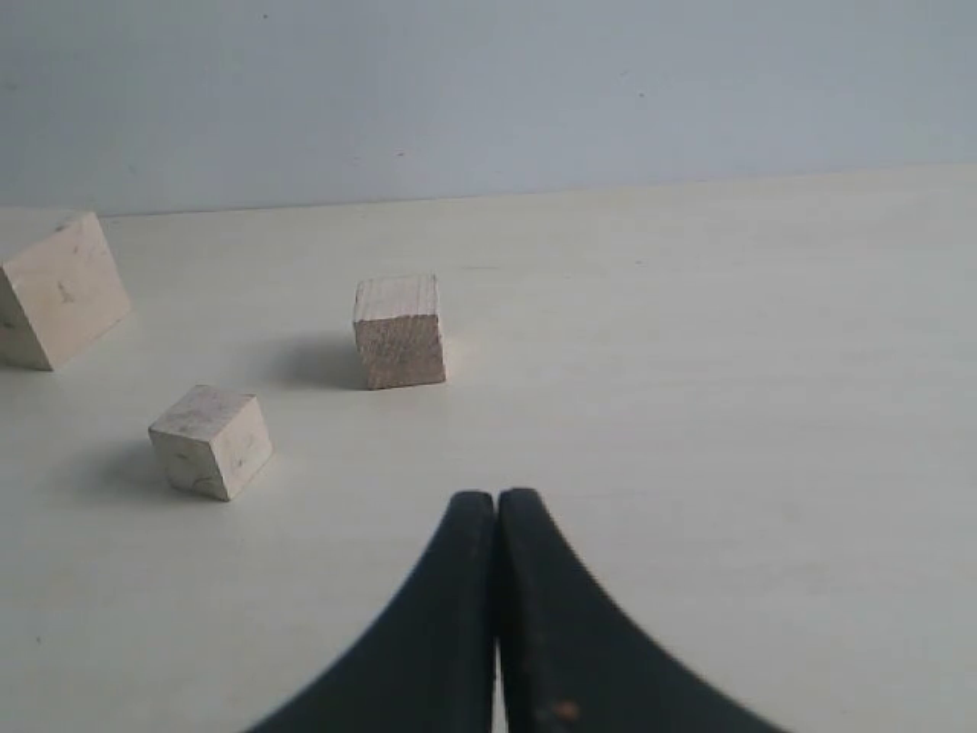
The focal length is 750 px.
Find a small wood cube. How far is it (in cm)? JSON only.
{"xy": [63, 293], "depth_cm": 50.6}
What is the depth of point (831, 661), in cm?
29.0
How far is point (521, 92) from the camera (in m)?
0.643
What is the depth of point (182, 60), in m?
0.645
